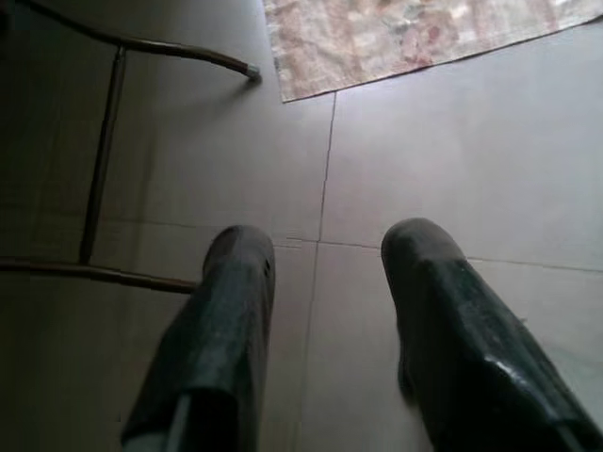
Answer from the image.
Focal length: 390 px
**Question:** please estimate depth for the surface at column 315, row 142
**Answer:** 70.3cm

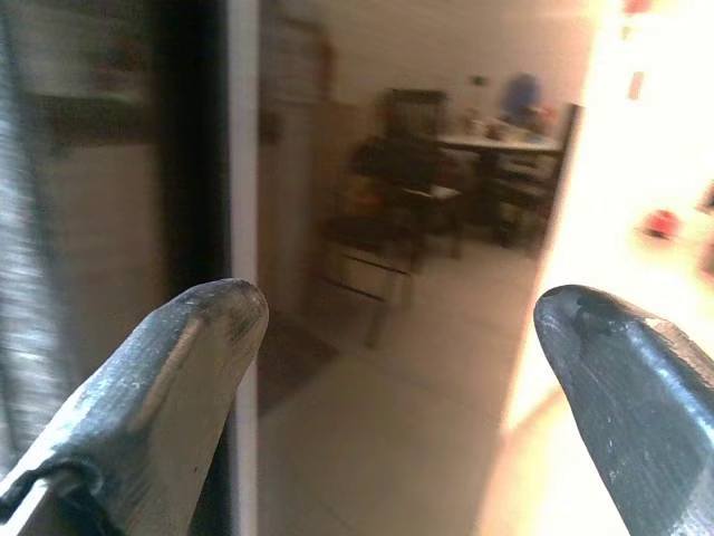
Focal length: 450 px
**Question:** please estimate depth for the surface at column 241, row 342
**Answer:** 8.9cm

